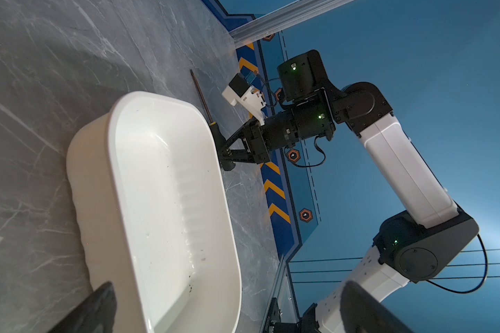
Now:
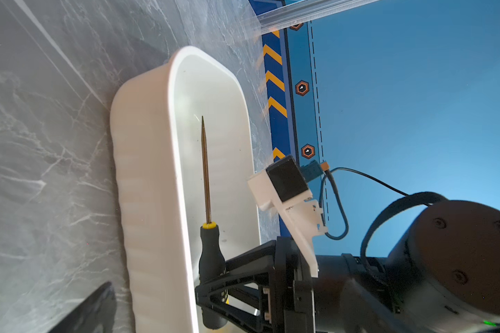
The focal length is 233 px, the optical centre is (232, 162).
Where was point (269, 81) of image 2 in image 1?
hidden
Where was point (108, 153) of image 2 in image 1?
[68, 197]
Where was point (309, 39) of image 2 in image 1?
[282, 48]
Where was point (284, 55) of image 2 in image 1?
[259, 66]
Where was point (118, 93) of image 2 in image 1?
[73, 141]
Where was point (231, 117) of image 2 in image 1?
[196, 141]
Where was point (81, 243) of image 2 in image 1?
[44, 287]
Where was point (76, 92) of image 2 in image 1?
[29, 147]
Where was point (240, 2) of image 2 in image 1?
[207, 24]
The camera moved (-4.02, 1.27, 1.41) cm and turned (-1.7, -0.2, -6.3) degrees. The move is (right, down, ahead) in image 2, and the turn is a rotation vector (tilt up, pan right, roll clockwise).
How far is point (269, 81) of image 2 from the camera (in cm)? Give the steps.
Match in image 1: hidden, so can't triangulate
Depth by eye: about 80.3 cm
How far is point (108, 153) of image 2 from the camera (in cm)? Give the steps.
Match in image 1: (68, 197)
Lens distortion: small
Without the rotation = (68, 197) rotated by (1.7, 0.2, 6.3) degrees = (67, 172)
Parallax in x = 67 - 108 = -41 px
Pixels from centre = 67 - 232 = -165 px
Depth = (focal length * move right - pixels from centre * move ahead) / parallax = (233 * (-4.02) - (-165) * 1.41) / (-41) = (-936.66 - (-232.65)) / (-41) = -704.01 / (-41) = 17.2 cm
